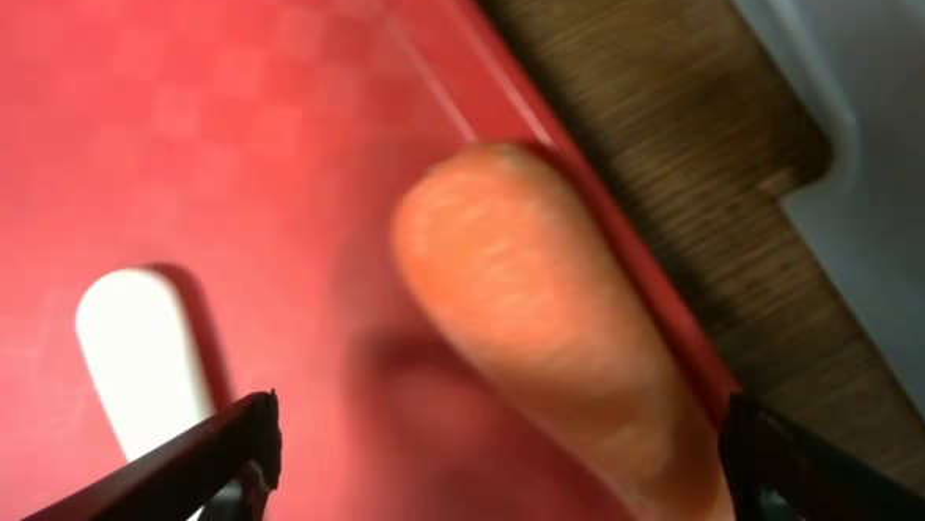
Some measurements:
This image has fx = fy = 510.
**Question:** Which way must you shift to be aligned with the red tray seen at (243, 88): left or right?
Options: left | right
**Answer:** left

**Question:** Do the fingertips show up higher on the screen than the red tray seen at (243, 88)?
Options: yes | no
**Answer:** no

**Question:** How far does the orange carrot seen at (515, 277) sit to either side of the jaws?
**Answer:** 3 mm to the right

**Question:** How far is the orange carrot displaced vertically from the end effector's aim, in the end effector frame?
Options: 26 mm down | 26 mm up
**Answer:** 26 mm up

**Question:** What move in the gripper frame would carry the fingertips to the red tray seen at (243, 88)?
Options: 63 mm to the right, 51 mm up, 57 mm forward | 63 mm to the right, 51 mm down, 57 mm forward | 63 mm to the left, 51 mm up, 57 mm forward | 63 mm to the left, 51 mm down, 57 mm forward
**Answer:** 63 mm to the left, 51 mm up, 57 mm forward

